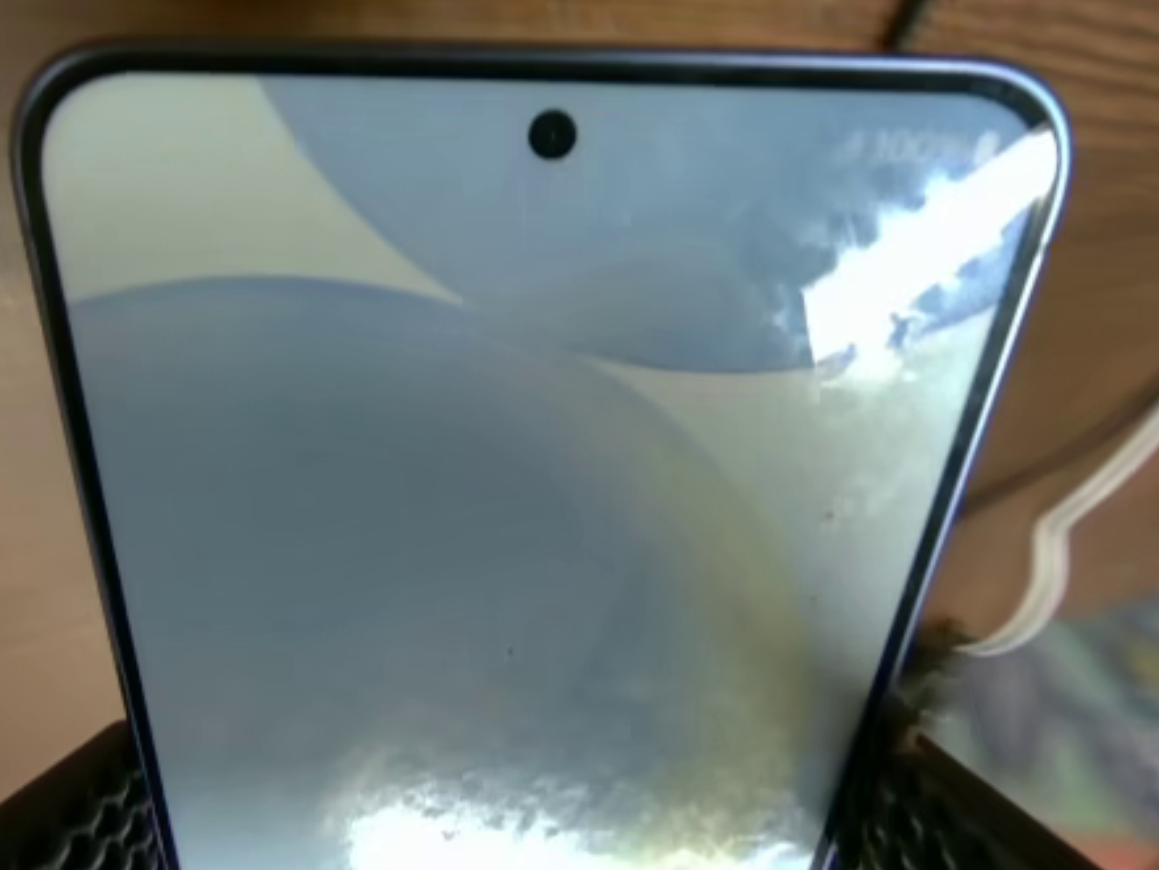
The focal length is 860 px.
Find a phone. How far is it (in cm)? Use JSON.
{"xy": [529, 327], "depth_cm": 6.5}
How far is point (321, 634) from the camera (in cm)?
7.8
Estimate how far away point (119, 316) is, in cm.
6.5
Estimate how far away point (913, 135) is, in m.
0.060
